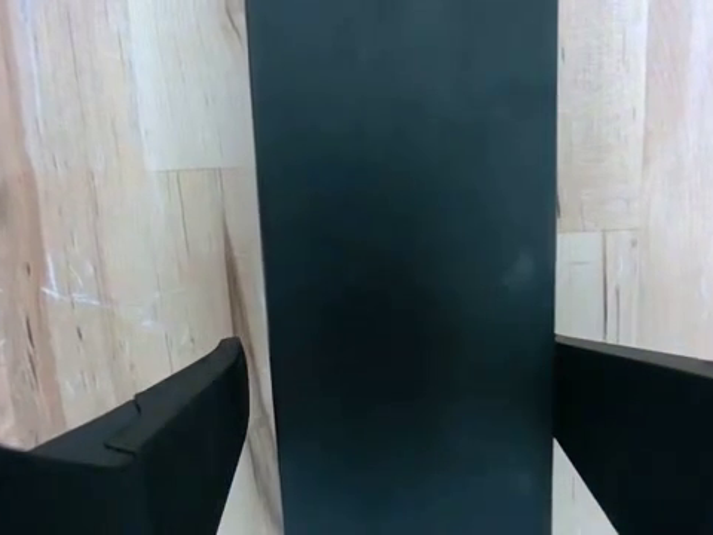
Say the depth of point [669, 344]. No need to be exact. 14 centimetres
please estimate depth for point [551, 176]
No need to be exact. 8 centimetres
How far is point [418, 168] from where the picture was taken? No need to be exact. 8 centimetres
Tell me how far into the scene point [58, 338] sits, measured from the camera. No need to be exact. 13 centimetres
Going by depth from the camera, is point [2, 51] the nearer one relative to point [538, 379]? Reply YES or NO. NO
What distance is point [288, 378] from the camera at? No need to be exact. 8 centimetres
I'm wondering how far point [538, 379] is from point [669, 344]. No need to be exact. 8 centimetres
